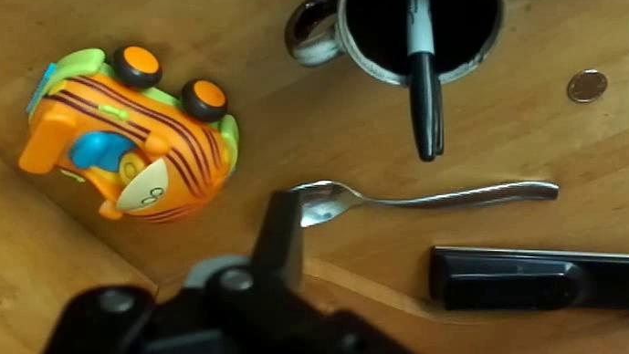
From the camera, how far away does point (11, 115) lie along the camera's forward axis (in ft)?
1.43

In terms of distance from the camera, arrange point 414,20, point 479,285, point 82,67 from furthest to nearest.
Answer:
point 479,285
point 82,67
point 414,20

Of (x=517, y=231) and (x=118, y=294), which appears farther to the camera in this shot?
(x=517, y=231)

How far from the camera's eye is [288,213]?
0.474 feet

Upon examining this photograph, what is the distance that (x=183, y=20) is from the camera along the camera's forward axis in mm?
388

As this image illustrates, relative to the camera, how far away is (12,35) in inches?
15.66

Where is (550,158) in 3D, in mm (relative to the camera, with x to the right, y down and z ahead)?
(162, -13, 453)

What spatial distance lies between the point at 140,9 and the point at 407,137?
0.18 metres

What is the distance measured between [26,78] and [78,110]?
0.229 feet

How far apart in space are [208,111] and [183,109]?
0.056 ft

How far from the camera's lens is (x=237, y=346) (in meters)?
0.11

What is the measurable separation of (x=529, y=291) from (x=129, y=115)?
0.32m

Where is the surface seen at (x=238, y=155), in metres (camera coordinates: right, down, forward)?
(-0.051, -0.015, 0.455)

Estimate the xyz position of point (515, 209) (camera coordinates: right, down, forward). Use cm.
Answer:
(14.7, 2.4, 48.5)

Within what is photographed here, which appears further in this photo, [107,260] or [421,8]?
[107,260]

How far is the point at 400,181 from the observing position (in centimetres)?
46.9

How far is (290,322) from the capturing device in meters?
0.10

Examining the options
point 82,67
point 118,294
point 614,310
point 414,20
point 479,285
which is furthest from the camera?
point 614,310

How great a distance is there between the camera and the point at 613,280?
49.6 cm

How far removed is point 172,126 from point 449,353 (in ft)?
1.09

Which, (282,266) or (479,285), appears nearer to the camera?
(282,266)

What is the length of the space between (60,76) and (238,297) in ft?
1.01

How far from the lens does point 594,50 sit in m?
0.40
